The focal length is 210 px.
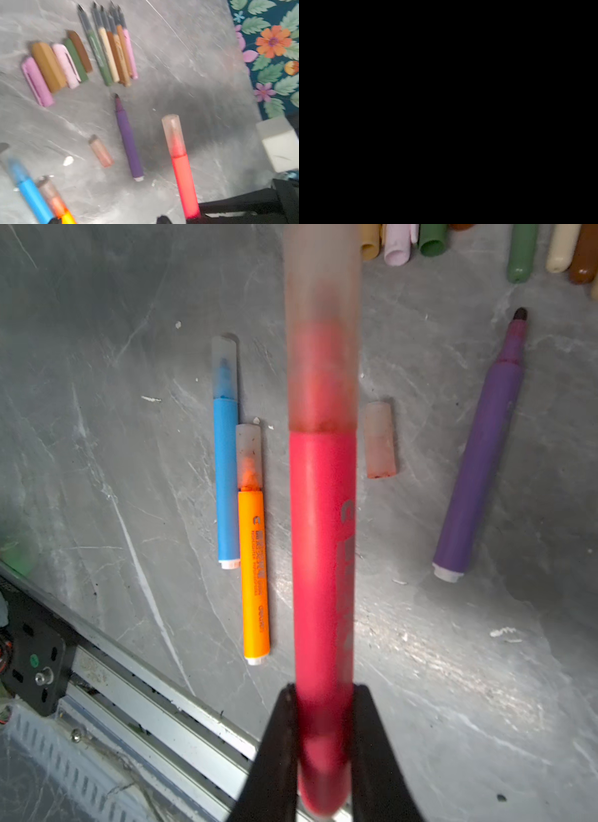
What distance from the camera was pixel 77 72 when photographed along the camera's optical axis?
0.873ft

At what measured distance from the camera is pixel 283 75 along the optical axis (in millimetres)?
718

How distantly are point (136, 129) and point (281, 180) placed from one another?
0.605ft

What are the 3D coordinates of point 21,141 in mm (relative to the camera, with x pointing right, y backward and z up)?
(-142, -211, -31)

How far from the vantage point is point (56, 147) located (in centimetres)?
23.7

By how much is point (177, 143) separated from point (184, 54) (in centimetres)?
32.1

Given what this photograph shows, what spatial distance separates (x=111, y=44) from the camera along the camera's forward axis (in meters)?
0.323

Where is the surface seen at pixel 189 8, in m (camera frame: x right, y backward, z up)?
(0.094, -0.544, 0.240)

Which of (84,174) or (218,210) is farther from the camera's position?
(84,174)

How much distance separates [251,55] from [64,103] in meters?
0.690

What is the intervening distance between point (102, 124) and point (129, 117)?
0.052 meters

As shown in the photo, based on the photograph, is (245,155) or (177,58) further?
(245,155)

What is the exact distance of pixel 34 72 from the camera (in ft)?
0.738

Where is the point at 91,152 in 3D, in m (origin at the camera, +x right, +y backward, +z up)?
(-0.079, -0.269, -0.051)

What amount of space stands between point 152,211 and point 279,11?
678mm

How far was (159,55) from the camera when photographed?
0.418 metres

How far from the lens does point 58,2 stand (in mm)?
280

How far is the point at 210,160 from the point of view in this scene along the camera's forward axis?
46.2 cm

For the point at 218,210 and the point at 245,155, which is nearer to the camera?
the point at 218,210

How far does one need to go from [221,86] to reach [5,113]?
0.498 meters

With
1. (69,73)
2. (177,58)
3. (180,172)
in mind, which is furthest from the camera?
(177,58)

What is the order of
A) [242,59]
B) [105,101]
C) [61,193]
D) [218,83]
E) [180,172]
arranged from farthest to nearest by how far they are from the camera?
[242,59]
[218,83]
[105,101]
[61,193]
[180,172]

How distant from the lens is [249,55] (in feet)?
2.520
